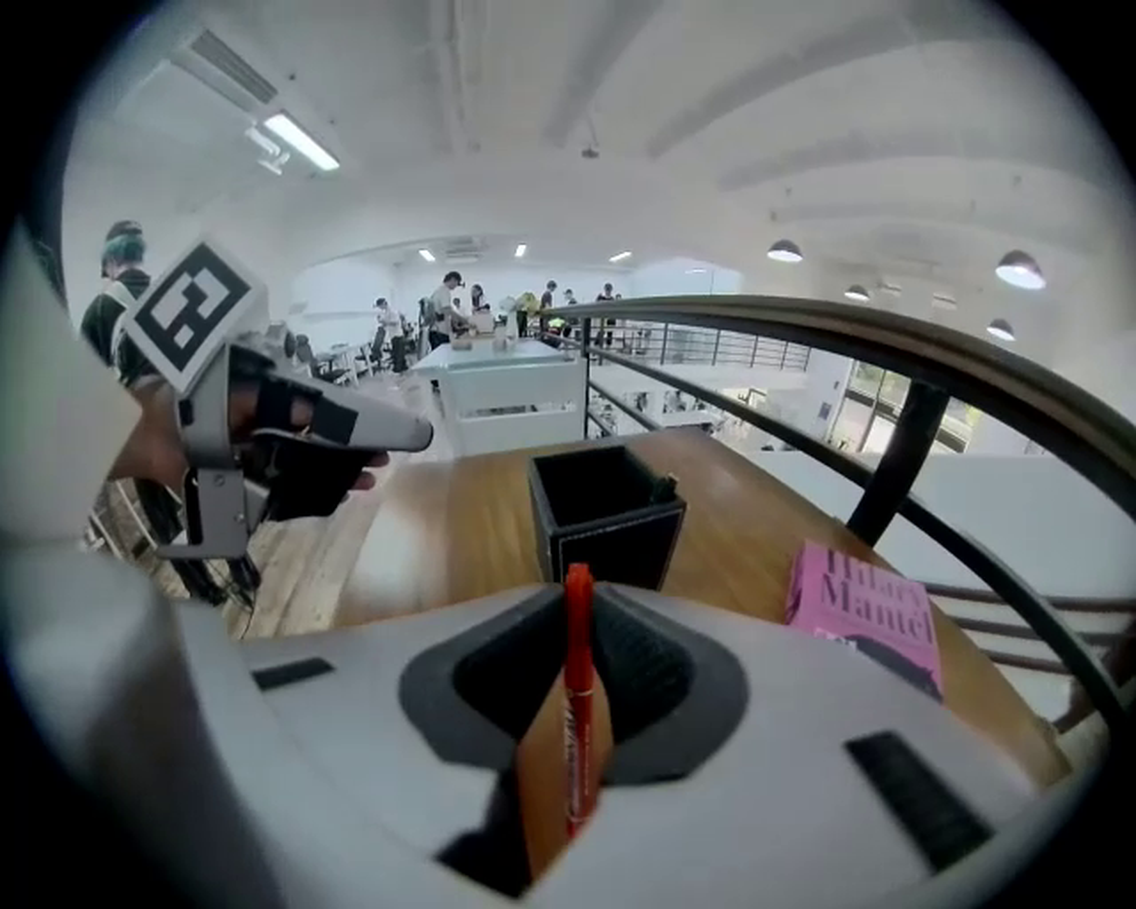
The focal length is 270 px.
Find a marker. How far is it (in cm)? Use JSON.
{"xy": [577, 584], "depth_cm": 10.3}
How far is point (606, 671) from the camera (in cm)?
8.6
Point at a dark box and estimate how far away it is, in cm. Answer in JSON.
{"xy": [600, 538], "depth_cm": 14.3}
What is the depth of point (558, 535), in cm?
13.5
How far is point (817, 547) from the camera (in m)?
0.21
